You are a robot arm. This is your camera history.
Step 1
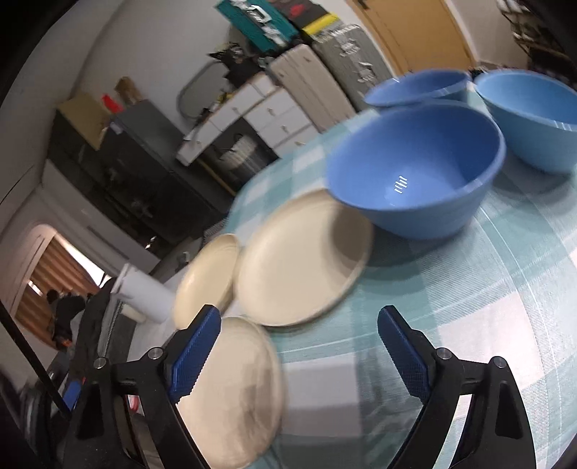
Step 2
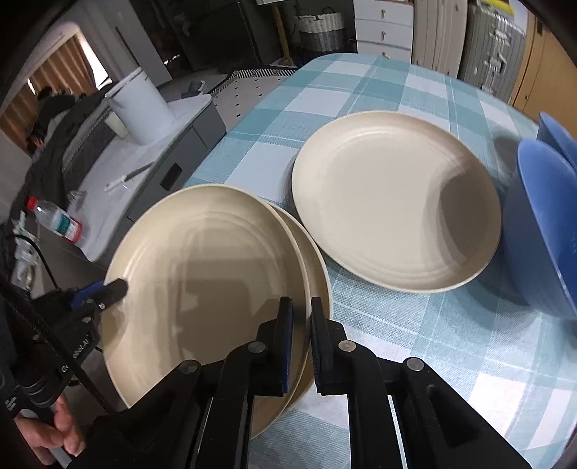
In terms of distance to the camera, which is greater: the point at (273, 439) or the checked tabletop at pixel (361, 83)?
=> The checked tabletop at pixel (361, 83)
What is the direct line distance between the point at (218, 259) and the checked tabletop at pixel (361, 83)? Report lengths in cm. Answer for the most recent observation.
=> 33.5 cm
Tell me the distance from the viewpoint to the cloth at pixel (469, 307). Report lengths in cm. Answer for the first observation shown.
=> 13.0 cm
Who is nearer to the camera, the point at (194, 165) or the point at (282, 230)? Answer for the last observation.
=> The point at (282, 230)
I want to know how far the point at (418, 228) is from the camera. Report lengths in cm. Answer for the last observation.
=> 16.9 cm
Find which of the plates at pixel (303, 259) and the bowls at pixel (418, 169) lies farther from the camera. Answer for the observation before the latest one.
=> The plates
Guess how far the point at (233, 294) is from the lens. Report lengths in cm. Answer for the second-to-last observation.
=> 32.2 cm
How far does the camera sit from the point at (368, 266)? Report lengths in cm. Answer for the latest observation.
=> 16.5 cm
